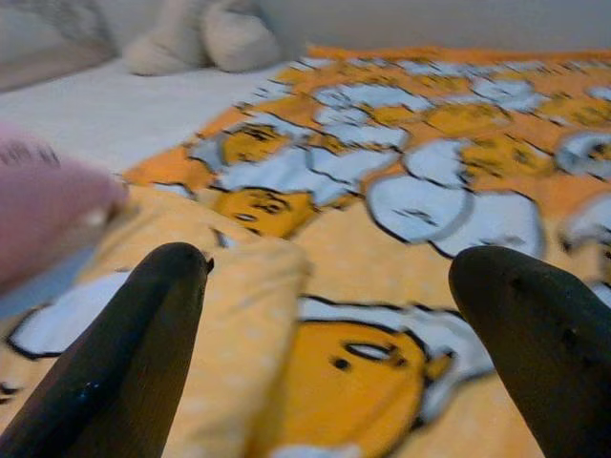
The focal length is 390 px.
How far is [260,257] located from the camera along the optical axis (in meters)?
0.333

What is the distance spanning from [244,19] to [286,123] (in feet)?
2.001

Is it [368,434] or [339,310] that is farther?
[339,310]

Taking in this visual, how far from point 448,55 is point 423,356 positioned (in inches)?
39.61

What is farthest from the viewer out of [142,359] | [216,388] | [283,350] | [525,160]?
[525,160]

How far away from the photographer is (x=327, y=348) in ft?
0.895

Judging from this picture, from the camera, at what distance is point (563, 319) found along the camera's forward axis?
0.215 feet

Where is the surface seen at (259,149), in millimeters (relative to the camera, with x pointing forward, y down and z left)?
(599, -116, 70)

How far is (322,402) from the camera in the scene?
0.793ft

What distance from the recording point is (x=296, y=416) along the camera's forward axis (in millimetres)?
235

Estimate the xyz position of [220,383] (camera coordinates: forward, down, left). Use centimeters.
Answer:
(22.0, 9.0, 4.8)

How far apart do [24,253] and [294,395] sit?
0.744 ft

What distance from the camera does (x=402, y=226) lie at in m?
0.397

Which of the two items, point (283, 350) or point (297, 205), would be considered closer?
point (283, 350)

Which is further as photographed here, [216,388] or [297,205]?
[297,205]

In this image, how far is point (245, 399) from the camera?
21.6 cm

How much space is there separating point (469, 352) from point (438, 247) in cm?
12.3

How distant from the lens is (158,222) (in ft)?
1.253

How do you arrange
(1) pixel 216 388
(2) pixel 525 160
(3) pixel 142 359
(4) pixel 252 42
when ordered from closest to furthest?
(3) pixel 142 359 → (1) pixel 216 388 → (2) pixel 525 160 → (4) pixel 252 42

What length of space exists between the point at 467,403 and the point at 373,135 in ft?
1.507

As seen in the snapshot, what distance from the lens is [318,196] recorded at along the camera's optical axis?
18.42 inches

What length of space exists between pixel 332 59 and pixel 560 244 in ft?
3.014

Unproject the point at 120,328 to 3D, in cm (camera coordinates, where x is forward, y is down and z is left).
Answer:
(6.4, 1.7, 3.0)
